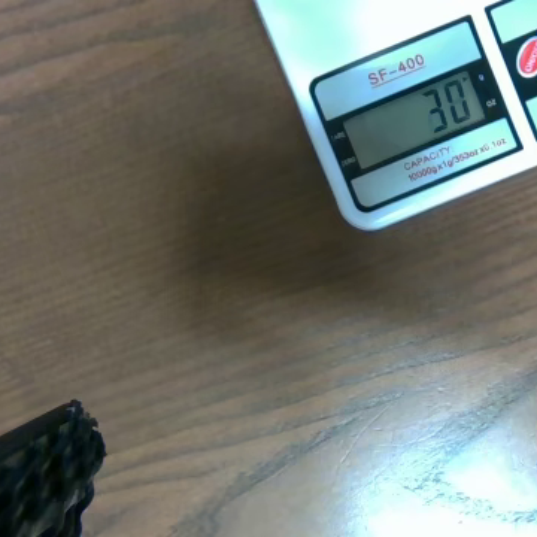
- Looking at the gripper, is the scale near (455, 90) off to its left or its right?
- Confirmed: right.
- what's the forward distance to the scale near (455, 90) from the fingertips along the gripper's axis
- Something like 12.6 cm.
